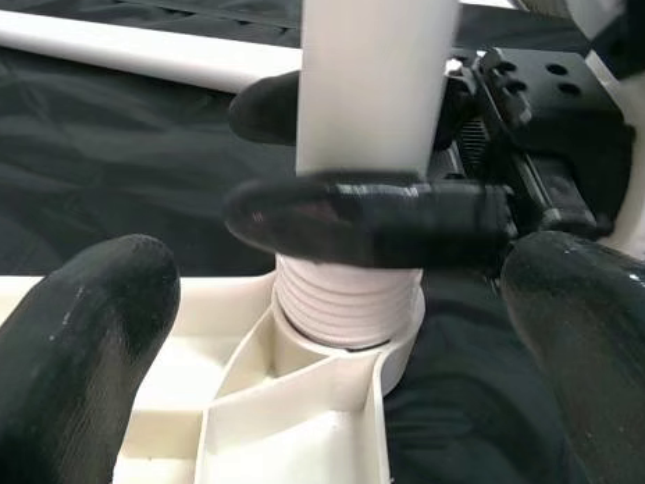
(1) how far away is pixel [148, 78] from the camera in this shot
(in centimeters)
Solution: Somewhere near 37.3 centimeters.
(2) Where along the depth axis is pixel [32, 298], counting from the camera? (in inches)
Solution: That's 2.8 inches.
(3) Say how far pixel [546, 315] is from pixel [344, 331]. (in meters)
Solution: Roughly 0.094 meters.
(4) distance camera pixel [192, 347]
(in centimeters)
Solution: Maybe 20.5 centimeters.
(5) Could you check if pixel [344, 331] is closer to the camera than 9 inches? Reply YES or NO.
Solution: YES.
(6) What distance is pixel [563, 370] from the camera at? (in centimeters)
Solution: It's roughly 8.5 centimeters from the lens.
